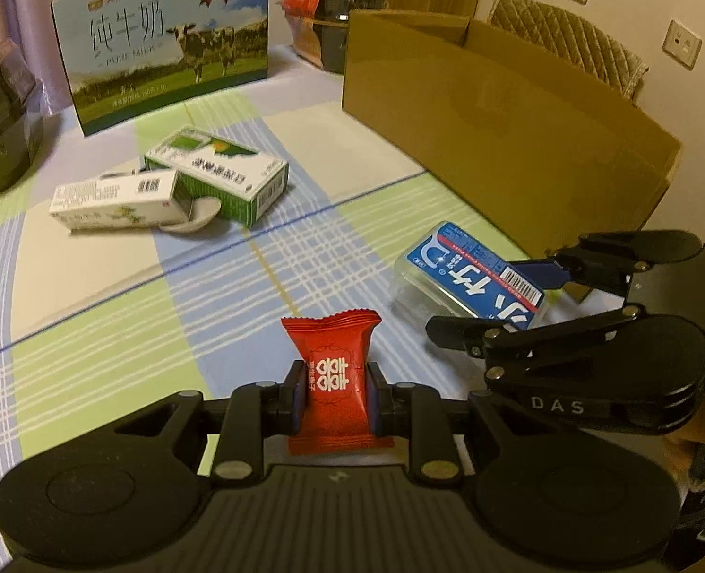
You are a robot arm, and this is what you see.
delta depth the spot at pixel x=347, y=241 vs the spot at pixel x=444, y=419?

7.1 inches

